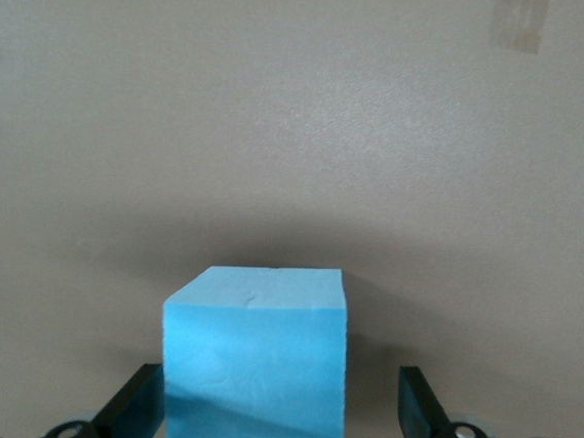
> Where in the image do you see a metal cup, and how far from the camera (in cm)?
No metal cup in this image
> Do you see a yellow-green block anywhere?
No
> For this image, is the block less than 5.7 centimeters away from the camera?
No
